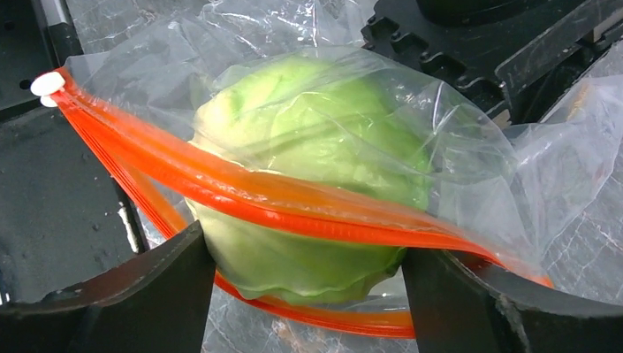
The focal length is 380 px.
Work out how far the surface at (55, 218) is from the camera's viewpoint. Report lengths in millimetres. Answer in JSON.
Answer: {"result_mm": 185}
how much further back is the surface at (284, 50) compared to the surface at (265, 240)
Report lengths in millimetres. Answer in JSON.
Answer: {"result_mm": 116}
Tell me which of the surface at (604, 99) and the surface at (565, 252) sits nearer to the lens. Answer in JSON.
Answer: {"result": "surface at (565, 252)"}
